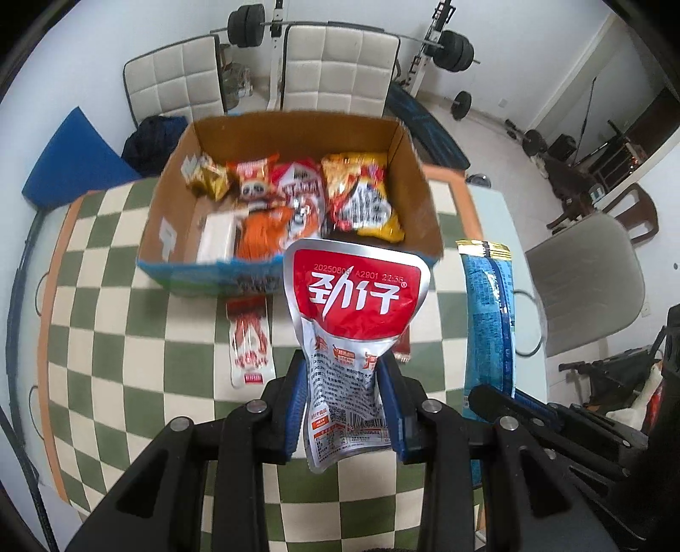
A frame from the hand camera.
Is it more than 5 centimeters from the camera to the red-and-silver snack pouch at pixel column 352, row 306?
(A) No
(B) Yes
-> B
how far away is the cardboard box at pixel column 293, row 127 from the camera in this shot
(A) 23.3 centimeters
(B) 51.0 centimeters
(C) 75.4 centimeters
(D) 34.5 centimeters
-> D
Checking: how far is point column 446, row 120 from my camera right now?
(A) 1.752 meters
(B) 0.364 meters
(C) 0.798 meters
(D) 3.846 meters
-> A
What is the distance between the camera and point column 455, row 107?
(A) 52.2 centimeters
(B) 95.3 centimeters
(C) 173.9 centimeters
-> C
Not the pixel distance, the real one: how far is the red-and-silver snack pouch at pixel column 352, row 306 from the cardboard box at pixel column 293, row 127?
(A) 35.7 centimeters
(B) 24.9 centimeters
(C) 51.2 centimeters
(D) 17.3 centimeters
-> A
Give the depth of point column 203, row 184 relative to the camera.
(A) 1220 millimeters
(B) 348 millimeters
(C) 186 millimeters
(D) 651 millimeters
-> B
